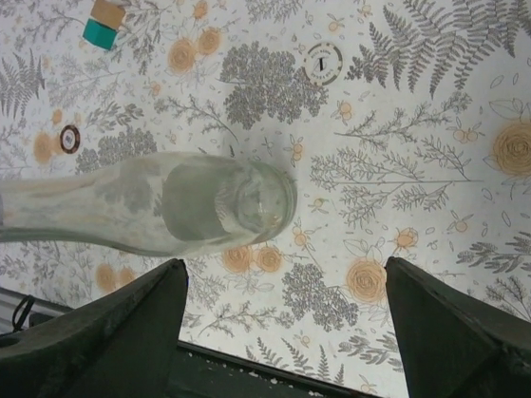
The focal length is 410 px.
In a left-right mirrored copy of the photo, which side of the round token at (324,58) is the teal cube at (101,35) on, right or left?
right
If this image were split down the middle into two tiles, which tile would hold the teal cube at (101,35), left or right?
left
